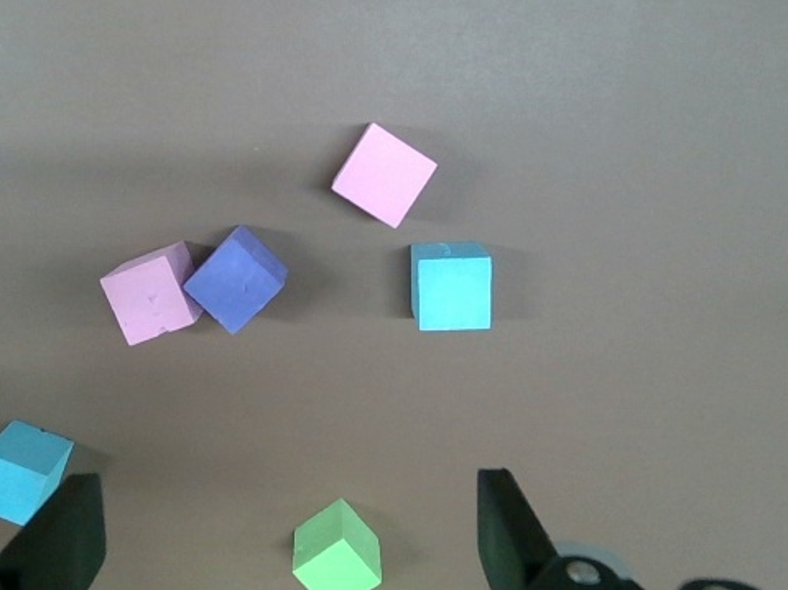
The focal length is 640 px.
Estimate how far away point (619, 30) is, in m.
0.52
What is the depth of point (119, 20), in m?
0.53
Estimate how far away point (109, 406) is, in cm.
60.6
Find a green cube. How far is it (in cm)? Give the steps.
Pixel: (336, 548)
Opposite edges: (300, 581), (373, 532)
Size in pixels = √((373 - 300)² + (581 - 532)²) = 88 px
Actual size ≈ 8.2 cm
Distance from the camera = focal length · actual size / size in pixels = 640 · 8.2 / 88 = 59.6 cm
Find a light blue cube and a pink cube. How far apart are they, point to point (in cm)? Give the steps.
Light blue cube: pixel (449, 270), depth ≈ 50.8 cm
Pink cube: pixel (384, 175), depth ≈ 48.7 cm
Difference in the image plane ≈ 9.1 cm
Depth difference = 50.8 - 48.7 = 2.1 cm
Total distance = √(difference in the image plane² + depth difference²) = √(9.1² + 2.1²) = 9.3 cm
